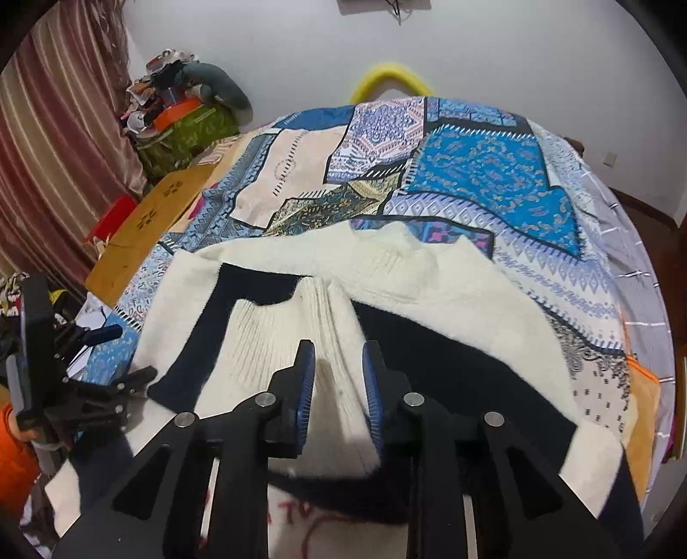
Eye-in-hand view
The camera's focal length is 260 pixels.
Does point (x=304, y=69) sit beyond the 70 cm mark from the camera? Yes
Are the camera and the fluffy cream-and-navy knitted sweater near (x=430, y=280) less than 10 cm apart? If it isn't there, say absent. No
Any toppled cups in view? No
